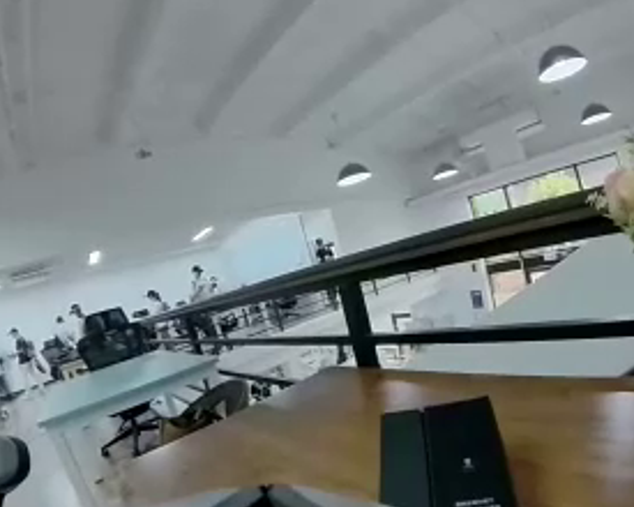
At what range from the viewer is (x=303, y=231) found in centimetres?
630.8

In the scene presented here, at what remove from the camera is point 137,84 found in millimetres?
3921

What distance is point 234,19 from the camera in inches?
141.26

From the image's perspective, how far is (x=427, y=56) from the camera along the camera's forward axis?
4836 mm

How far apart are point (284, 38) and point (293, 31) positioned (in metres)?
0.14

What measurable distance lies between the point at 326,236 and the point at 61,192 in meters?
4.47

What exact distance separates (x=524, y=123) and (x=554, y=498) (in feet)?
22.88

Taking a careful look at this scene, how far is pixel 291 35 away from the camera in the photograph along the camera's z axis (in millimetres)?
4083

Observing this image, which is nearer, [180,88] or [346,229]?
[180,88]

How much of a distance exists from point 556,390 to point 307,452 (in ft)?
1.58

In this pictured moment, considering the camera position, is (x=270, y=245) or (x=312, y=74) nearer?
(x=312, y=74)

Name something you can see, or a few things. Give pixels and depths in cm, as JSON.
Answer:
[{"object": "telephone", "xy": [453, 466], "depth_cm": 32.4}]

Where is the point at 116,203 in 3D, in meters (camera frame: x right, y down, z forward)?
(-3.053, -0.859, 4.923)

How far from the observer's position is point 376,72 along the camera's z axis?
5070 millimetres

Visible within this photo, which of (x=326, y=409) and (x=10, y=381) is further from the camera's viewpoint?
(x=10, y=381)

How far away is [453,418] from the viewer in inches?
15.22

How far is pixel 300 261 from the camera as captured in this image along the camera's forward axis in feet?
20.46

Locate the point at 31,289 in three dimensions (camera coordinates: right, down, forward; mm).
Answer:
(-4742, 423, 4701)
